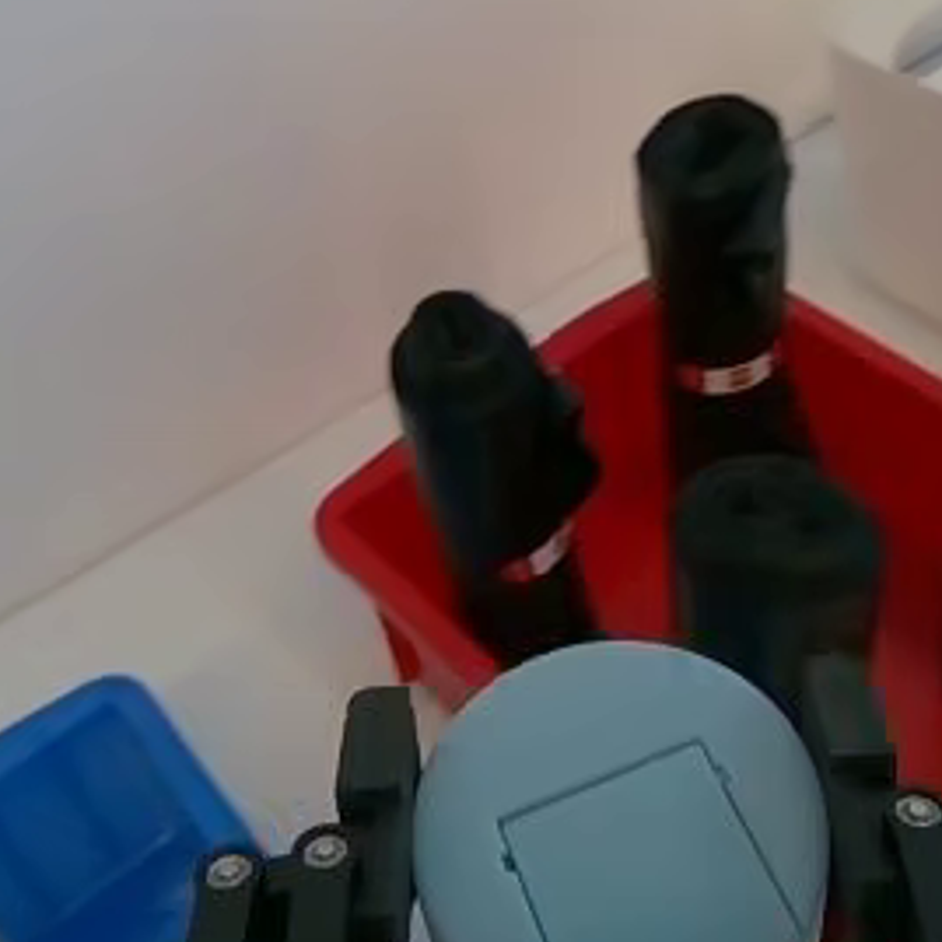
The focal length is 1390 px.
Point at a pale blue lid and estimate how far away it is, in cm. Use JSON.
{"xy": [611, 824], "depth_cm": 16.7}
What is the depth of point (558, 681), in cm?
17.9
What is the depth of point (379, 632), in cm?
47.8
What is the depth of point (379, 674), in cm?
46.4
